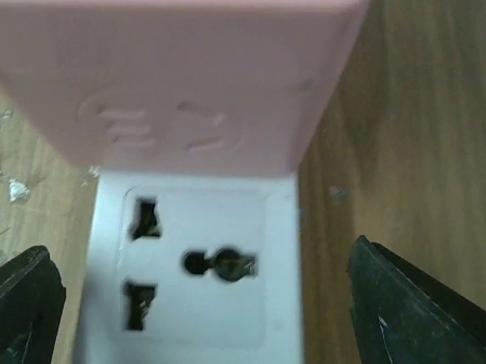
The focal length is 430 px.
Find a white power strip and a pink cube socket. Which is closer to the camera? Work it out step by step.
White power strip: pixel (193, 285), depth ≈ 9.1 cm
Pink cube socket: pixel (166, 11), depth ≈ 5.1 cm
Comparison: 5.1 < 9.1
Answer: pink cube socket
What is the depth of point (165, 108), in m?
0.072
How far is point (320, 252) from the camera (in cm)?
12.3
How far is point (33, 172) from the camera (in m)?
0.140
